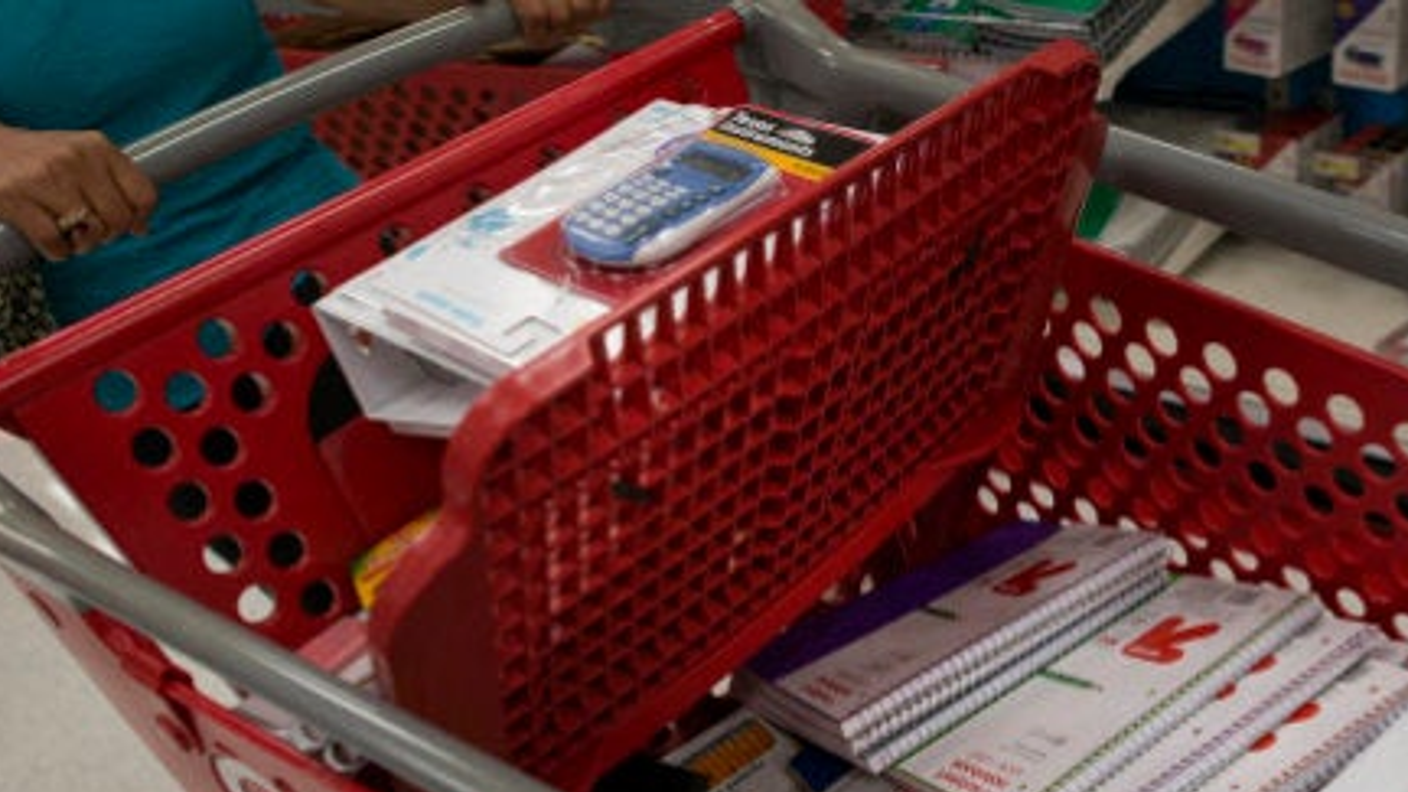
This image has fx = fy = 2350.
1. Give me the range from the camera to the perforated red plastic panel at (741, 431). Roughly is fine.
About 1.2 m
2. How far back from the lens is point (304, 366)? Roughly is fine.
About 1.3 m
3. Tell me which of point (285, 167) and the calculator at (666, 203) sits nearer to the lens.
The calculator at (666, 203)
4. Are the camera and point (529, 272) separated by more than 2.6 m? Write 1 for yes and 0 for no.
0
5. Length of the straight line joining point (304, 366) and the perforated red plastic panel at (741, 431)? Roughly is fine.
About 0.3 m
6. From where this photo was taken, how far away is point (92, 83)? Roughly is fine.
About 1.6 m
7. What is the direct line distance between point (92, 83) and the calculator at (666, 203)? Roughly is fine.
About 0.6 m
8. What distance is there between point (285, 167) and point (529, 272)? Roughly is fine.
About 0.5 m
